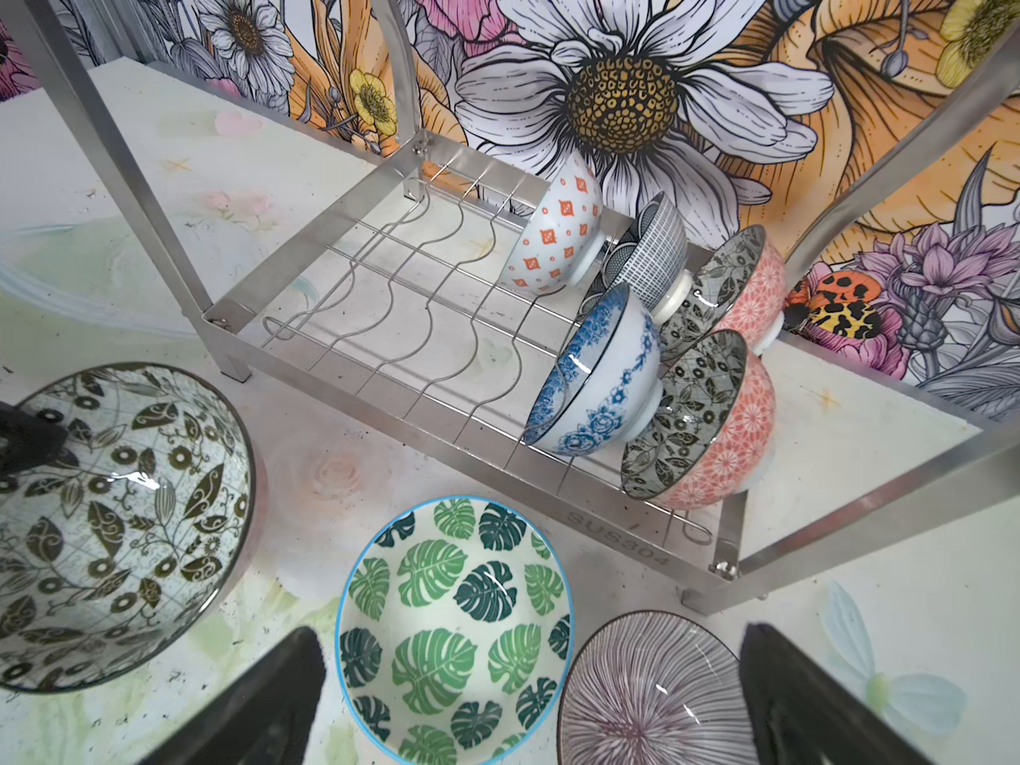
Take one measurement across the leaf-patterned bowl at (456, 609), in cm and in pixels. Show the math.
True span ≈ 12.0 cm
Opposite edges: (336, 630), (570, 630)
Span in pixels = 570 − 336 = 234 px
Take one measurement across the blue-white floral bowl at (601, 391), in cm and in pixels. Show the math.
True span ≈ 9.1 cm
Opposite edges: (568, 455), (646, 311)
Span in pixels = √((646 − 568)² + (455 − 311)²) = 164 px
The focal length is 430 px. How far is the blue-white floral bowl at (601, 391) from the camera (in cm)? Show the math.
Depth = focal length × true span / span in pixels = 430 × 9.1 / 164 = 23.9 cm
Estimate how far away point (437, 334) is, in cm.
38.7
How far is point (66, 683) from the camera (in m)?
0.156
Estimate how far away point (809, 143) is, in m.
0.365
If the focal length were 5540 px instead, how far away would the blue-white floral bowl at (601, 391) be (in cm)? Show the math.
Depth = focal length × true span / span in pixels = 5540 × 9.1 / 164 = 307.4 cm
